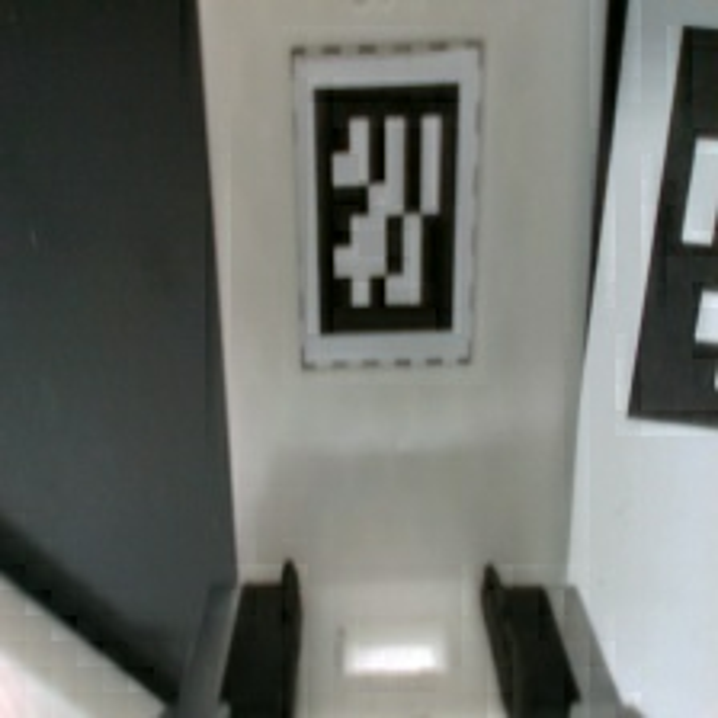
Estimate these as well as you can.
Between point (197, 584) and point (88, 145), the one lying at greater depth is point (197, 584).
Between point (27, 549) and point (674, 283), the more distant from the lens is point (27, 549).
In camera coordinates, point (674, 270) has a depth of 4.3 inches.
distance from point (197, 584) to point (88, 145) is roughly 2.8 inches
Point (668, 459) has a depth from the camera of 4.7 inches.
